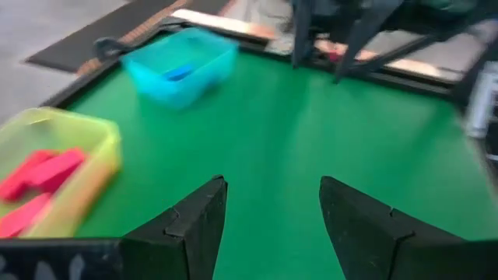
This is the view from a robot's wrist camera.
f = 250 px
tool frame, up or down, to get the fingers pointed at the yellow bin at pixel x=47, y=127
In the gripper frame, the vertical direction toward the yellow bin at pixel x=47, y=127 is down.
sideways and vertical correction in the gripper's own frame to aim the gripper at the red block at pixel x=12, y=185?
Aligning the claw with the red block at pixel x=12, y=185 in the gripper frame takes 29.8 cm to the left and 9.6 cm down.
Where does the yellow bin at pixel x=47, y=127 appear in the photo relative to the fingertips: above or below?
In the photo, the yellow bin at pixel x=47, y=127 is above the fingertips.
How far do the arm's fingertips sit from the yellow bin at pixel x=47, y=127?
Around 37.1 cm to the yellow bin at pixel x=47, y=127.
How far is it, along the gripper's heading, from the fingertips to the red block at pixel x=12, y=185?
16.7 cm from the fingertips.
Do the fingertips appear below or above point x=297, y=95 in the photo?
In the photo, the fingertips are below point x=297, y=95.
